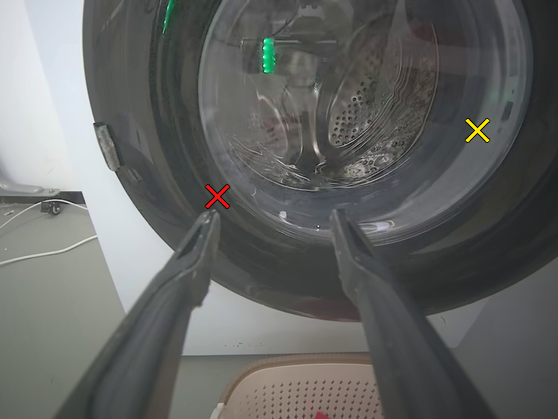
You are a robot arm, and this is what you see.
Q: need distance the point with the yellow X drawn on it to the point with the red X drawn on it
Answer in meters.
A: 0.320 meters
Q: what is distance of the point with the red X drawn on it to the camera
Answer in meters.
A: 0.340 meters
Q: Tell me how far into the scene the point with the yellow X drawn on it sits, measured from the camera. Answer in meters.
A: 0.333 meters
